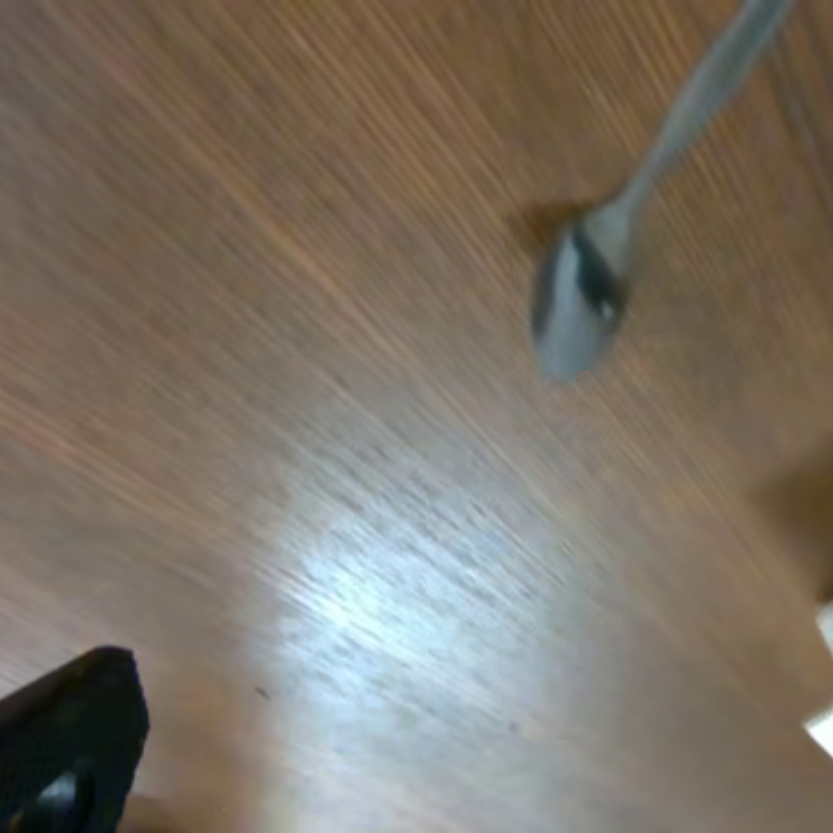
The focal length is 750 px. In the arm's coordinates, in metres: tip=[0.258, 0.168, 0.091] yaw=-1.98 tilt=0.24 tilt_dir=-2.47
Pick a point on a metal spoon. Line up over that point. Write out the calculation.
Metal spoon: pixel (581, 292)
Going straight down, the gripper lands at: (409, 329)
Offset right in the picture: about 0.039 m
Offset up in the picture: about 0.010 m
Picture right, in the arm's axes = (cos(yaw), sin(yaw)) = (cos(-1.98), sin(-1.98)) = (-0.398, -0.917)
Picture up, in the arm's axes = (-sin(yaw), cos(yaw)) = (0.917, -0.398)
Move = offset right * picture right + offset up * picture up = 0.039 * (-0.398, -0.917) + 0.010 * (0.917, -0.398) = (-0.006, -0.040) m
New position = tip + move = (0.258, 0.168) + (-0.006, -0.040) = (0.252, 0.128) m
Distance to move = sqrt((-0.006)^2 + (-0.040)^2) = 0.040 m
Lined up already (within 0.02 m)? 0.040 >= 0.02, so no
